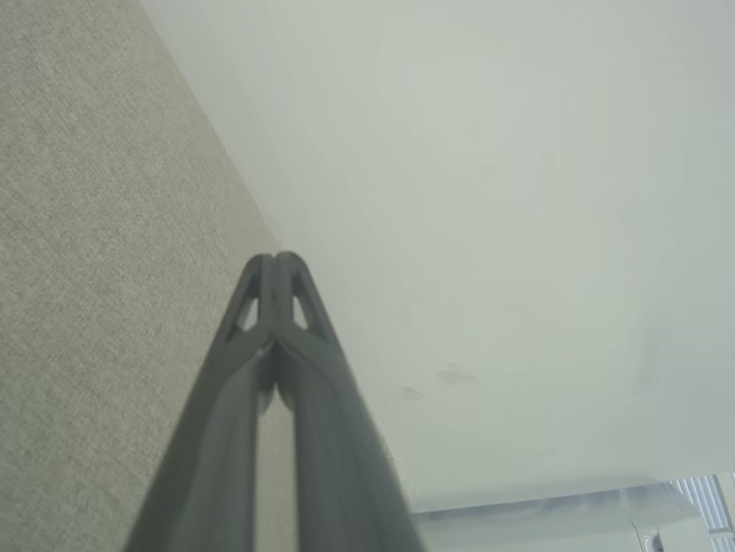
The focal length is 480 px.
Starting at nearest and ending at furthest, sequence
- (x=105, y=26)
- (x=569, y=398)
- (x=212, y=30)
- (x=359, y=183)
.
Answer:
1. (x=105, y=26)
2. (x=212, y=30)
3. (x=359, y=183)
4. (x=569, y=398)

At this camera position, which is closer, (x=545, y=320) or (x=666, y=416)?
(x=545, y=320)

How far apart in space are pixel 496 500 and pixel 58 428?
1231 millimetres

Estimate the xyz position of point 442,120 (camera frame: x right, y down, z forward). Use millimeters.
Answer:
(100, -212, 652)

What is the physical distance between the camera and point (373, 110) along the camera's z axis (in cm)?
63.8

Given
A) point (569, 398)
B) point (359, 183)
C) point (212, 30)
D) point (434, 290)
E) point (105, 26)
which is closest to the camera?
point (105, 26)

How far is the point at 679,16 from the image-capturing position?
58.7 cm

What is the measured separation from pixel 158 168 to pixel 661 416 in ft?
3.59

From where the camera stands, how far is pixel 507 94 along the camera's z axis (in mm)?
635

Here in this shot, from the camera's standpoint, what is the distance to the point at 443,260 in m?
0.80

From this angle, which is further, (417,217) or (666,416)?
(666,416)

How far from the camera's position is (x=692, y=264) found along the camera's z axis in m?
0.82

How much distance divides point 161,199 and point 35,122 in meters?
0.09

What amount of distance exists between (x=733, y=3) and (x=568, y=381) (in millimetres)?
657

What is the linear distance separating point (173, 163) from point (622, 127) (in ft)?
2.01

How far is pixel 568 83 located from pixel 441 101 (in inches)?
6.27

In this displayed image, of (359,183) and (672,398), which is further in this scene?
(672,398)

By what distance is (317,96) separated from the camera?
62.2 centimetres

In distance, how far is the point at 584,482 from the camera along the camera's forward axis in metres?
1.18

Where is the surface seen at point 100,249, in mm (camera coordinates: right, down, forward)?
(-125, -12, 207)

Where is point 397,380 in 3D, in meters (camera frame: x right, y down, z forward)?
(0.056, 0.202, 0.980)

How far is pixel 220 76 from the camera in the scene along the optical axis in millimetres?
598

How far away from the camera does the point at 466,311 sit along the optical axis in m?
0.87
